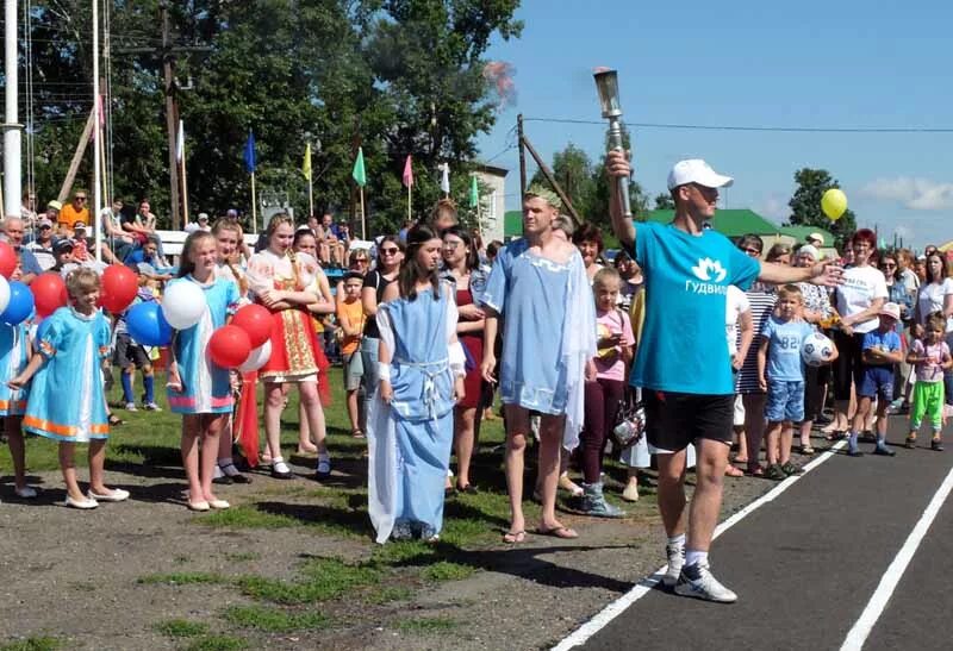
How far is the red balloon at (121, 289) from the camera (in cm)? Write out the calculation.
Endpoints: (119, 264), (119, 315)
Real size ≈ 37.7 cm
Apparent size = 315 − 264 = 51 px
Focal length ≈ 1250 px
Distance = focal length × real size / apparent size = 1250 × 37.7 / 51 = 924.0 cm
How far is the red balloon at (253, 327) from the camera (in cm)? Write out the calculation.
Endpoints: (239, 307), (269, 339)
Real size ≈ 31.7 cm
Apparent size = √((269 − 239)² + (339 − 307)²) = 44 px
Distance = focal length × real size / apparent size = 1250 × 31.7 / 44 = 900.6 cm
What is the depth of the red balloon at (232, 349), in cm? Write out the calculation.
Endpoints: (228, 324), (228, 370)
Real size ≈ 31.8 cm
Apparent size = 370 − 324 = 46 px
Distance = focal length × real size / apparent size = 1250 × 31.8 / 46 = 864.1 cm
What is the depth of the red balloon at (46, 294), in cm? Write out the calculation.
Endpoints: (42, 273), (51, 313)
Real size ≈ 29.8 cm
Apparent size = √((51 − 42)² + (313 − 273)²) = 41 px
Distance = focal length × real size / apparent size = 1250 × 29.8 / 41 = 908.5 cm
